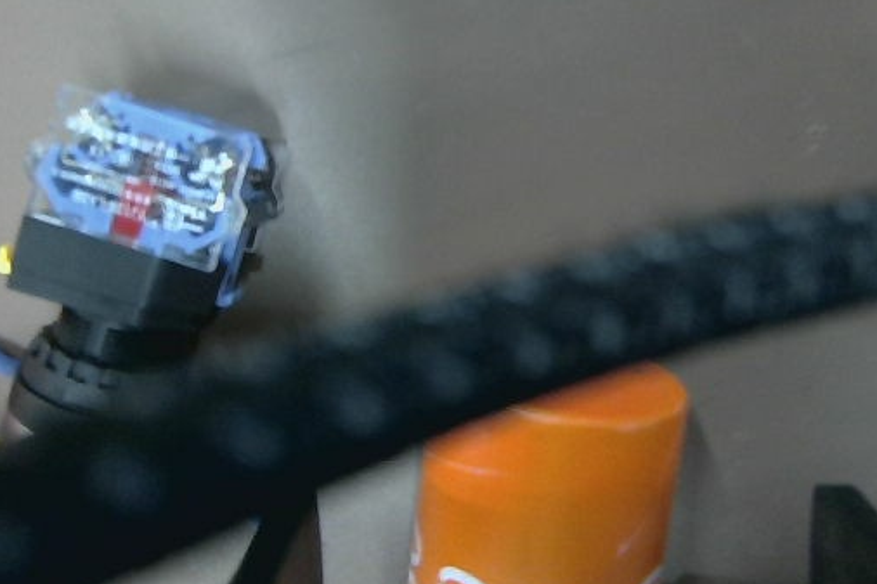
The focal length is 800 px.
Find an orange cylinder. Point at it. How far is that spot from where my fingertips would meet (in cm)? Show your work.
Where the fingertips would meet: pixel (559, 508), depth ≈ 16.0 cm
Orange cylinder: pixel (545, 498), depth ≈ 12.7 cm
Ahead = object depth - fingertip depth = 12.7 - 16.0 = -3.3 cm
Right of the fingertips ≈ -0.5 cm
Down from the fingertips ≈ -1.3 cm
Straight-line distance = √(ahead² + right² + down²) = √((-3.3)² + (-0.5)² + (-1.3)²) = 3.6 cm
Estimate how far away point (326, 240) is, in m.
0.166
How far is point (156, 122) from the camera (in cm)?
13.6
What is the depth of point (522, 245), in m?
0.167
